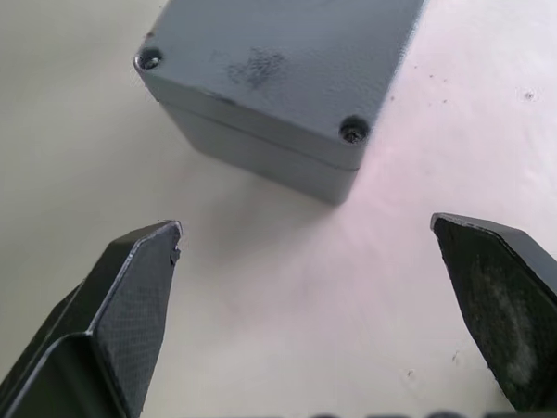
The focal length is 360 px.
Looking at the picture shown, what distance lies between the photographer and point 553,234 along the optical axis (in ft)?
0.43

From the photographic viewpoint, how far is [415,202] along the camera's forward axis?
14.0cm

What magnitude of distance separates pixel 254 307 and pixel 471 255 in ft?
0.25

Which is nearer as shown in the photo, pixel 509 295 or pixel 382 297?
pixel 509 295

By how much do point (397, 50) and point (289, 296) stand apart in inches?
3.47

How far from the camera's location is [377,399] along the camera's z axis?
0.12m

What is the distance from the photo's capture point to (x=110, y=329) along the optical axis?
0.06 m

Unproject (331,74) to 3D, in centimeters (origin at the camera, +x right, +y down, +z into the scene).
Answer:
(1.4, -3.6, 9.6)

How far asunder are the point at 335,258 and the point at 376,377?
0.140ft

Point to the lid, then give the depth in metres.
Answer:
[287, 48], 0.100 metres

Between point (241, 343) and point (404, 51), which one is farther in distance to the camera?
point (241, 343)

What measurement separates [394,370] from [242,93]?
0.335ft

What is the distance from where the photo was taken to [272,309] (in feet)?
0.44

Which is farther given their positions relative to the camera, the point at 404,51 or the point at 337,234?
the point at 337,234

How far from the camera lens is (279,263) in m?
0.14

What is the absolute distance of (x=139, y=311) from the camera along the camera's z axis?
2.89 inches

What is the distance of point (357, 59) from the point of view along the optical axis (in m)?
0.10

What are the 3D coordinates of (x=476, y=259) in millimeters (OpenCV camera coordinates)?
(45, 11, 82)
